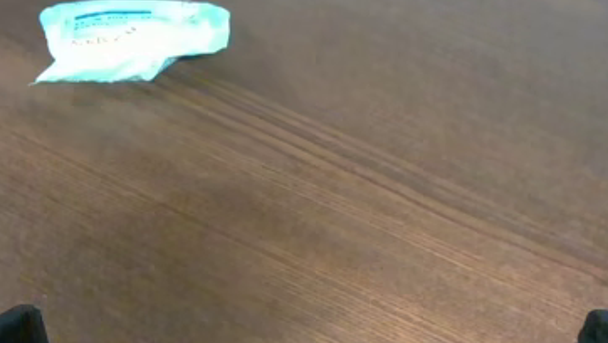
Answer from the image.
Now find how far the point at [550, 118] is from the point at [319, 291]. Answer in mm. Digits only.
227
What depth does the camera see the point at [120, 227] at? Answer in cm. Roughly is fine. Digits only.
31
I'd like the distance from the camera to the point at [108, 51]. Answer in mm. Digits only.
346
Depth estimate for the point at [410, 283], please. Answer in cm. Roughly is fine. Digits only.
31
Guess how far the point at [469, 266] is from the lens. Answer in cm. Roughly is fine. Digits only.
32
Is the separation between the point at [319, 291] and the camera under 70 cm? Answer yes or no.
Yes.
